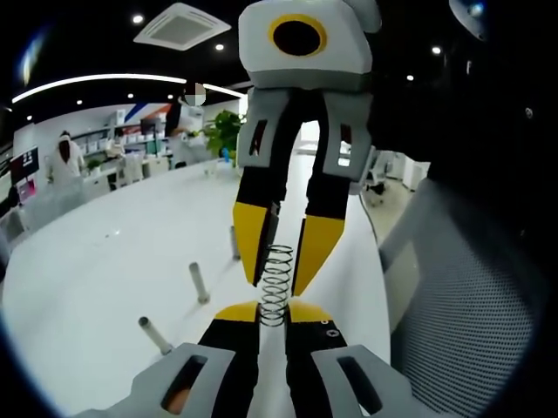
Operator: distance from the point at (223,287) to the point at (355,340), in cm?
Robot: 17.9 cm
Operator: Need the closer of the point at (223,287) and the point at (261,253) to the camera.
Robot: the point at (261,253)
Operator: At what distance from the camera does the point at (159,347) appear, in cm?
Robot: 11.8 cm
